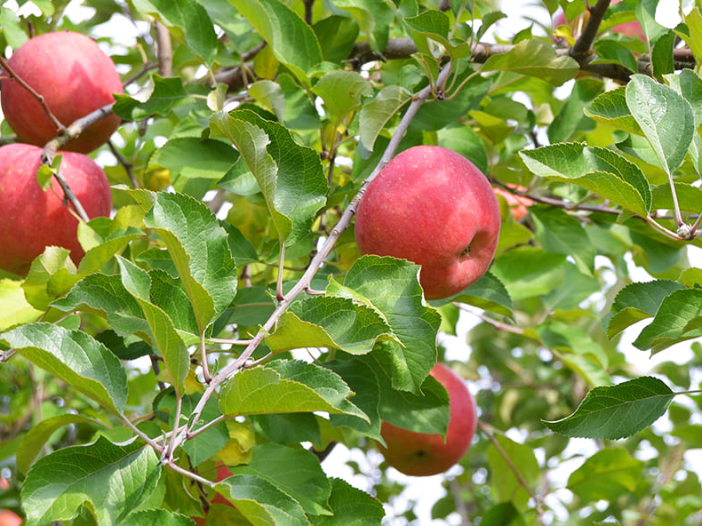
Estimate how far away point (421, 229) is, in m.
1.50
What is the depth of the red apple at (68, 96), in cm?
166.6
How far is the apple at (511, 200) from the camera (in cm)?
180.6
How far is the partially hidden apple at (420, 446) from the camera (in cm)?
172.9
